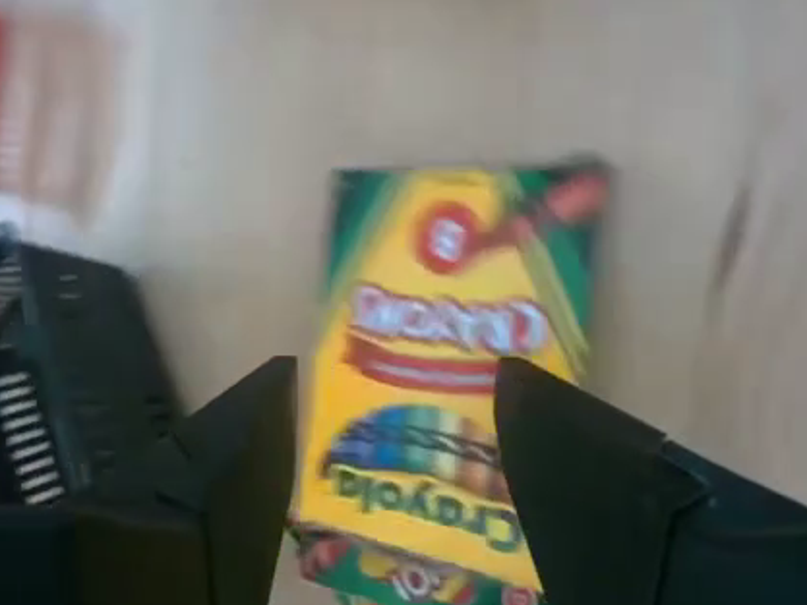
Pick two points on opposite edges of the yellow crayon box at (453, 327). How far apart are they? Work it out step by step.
Physical span ≈ 9.5 cm
Opposite edges: (425, 555), (474, 170)
Span in the image = √((474 − 425)² + (555 − 170)²) = 388 px
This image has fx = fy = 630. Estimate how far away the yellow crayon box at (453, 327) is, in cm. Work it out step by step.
Depth = focal length × physical span ÷ span in the image = 630 × 9.5 ÷ 388 = 15.4 cm
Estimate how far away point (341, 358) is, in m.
0.169
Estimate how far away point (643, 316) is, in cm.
14.2
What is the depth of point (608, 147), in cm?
14.5
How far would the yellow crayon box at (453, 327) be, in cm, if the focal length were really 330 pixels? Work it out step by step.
Depth = focal length × physical span ÷ span in the image = 330 × 9.5 ÷ 388 = 8.1 cm
